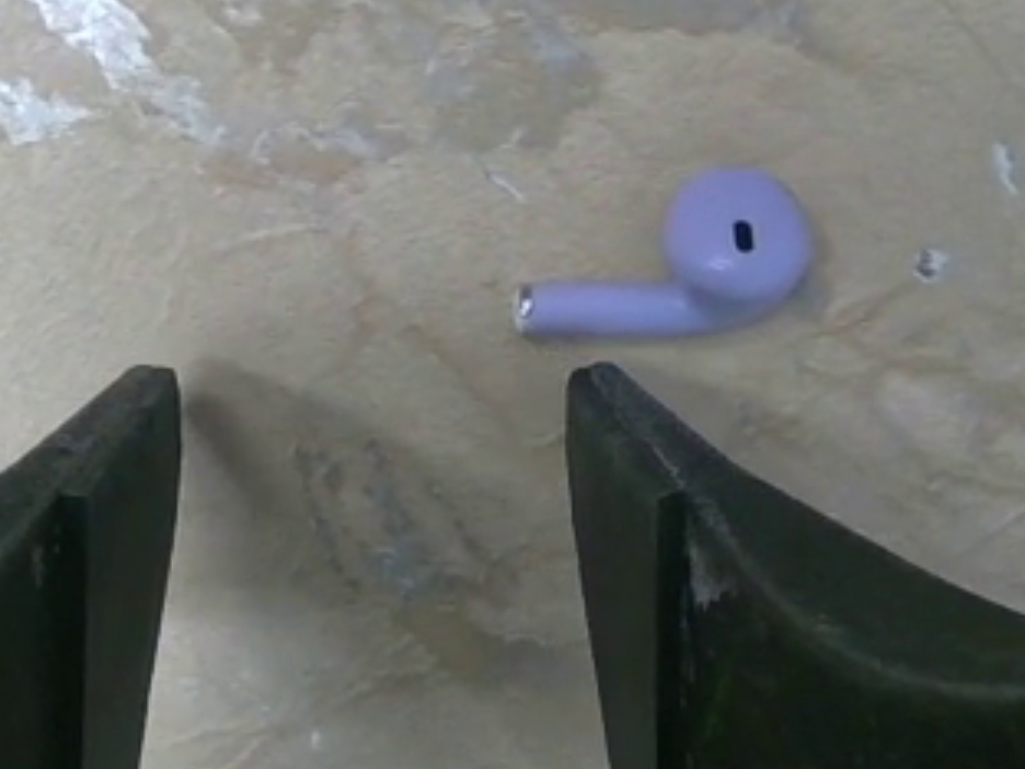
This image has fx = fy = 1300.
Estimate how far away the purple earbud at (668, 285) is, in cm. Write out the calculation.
True size ≈ 2.8 cm
Endpoints: (592, 334), (797, 203)
Apparent size = √((797 − 592)² + (334 − 203)²) = 243 px
Distance = focal length × true size ÷ apparent size = 1300 × 2.8 ÷ 243 = 15.0 cm
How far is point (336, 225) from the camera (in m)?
0.15
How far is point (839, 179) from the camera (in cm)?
14.7
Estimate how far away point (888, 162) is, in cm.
14.6
